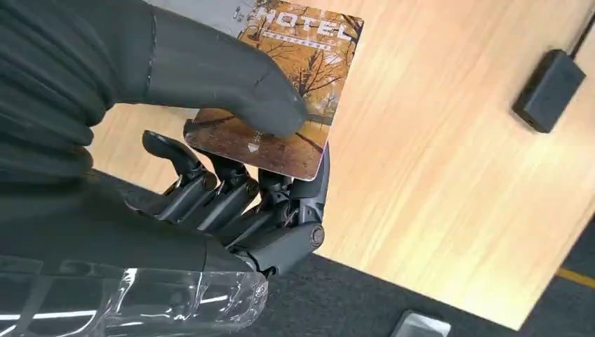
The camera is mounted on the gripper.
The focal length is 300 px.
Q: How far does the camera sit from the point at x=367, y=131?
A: ~10.5 inches
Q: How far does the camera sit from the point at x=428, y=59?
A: ~10.6 inches
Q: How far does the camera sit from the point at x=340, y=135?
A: ~10.3 inches
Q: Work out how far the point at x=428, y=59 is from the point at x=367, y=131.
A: ~3.3 inches
